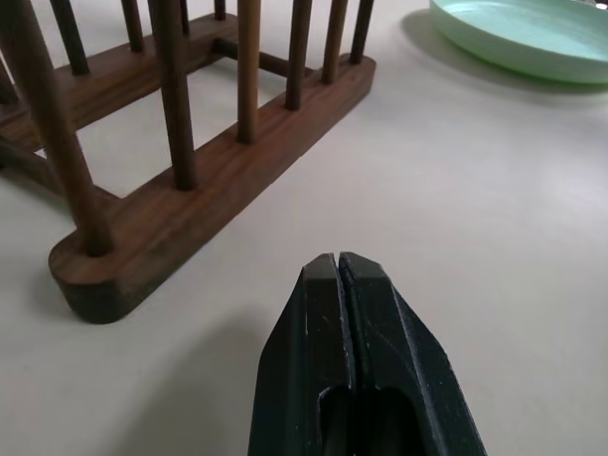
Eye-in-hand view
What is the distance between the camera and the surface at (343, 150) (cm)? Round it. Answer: 21cm.
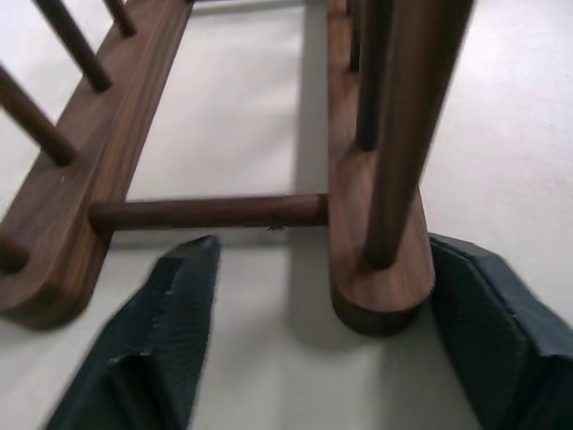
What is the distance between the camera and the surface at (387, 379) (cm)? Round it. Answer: 8cm.
